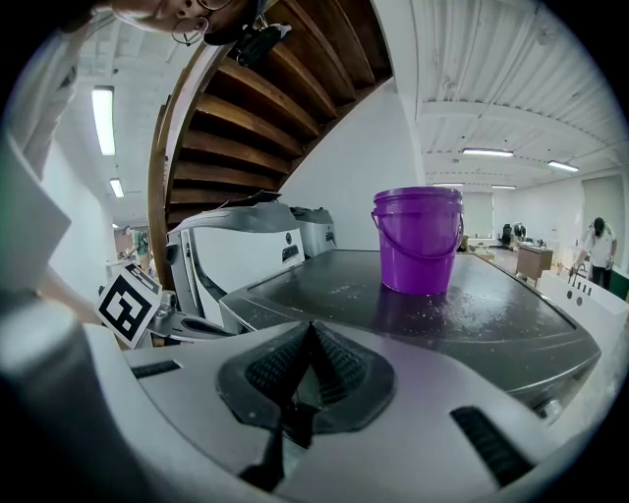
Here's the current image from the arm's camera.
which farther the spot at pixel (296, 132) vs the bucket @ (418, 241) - the spot at pixel (296, 132)
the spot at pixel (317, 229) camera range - 1.152 m
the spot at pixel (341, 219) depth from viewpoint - 1.524 m
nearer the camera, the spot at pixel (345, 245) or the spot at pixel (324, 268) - the spot at pixel (324, 268)
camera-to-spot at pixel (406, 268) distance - 0.220 m
